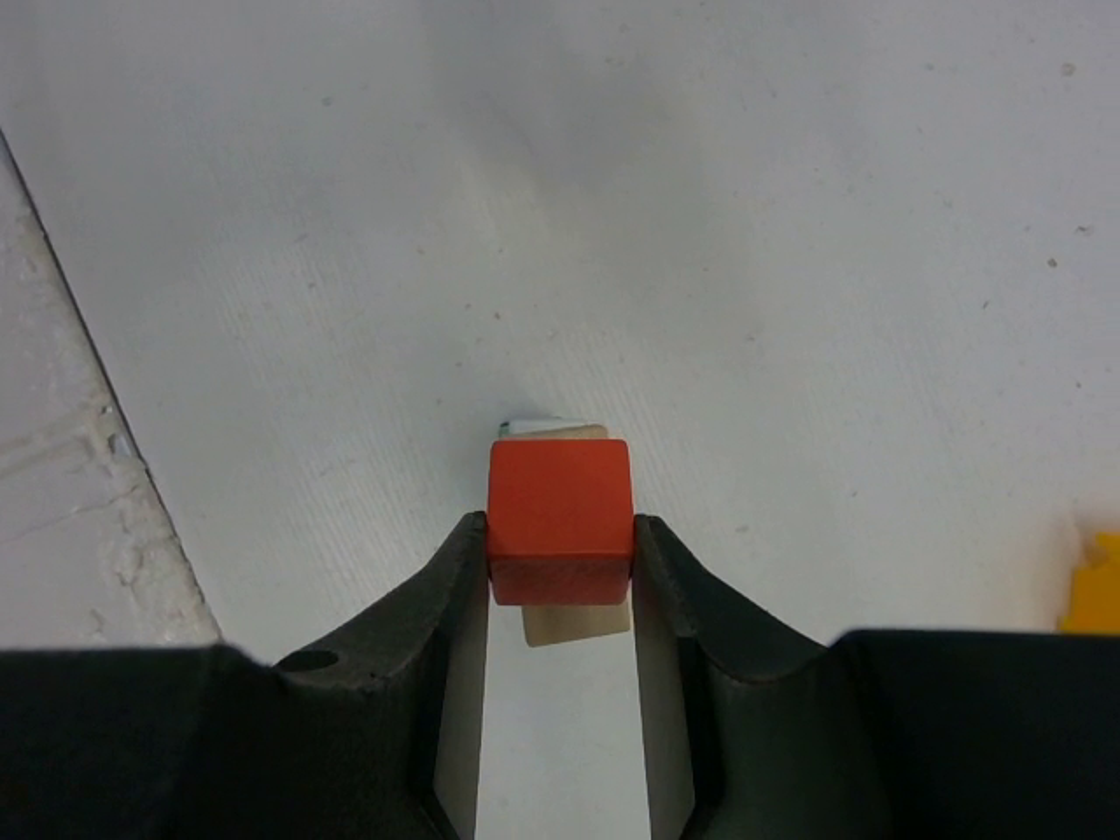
Query: Can you estimate how wide the red block actually is? Tell me briefly.
Result: Edge to edge, the red block spans 2.9 centimetres.
Query: i need the depth for the red block
Tell me briefly.
Result: The distance between the lens and the red block is 14.0 centimetres.
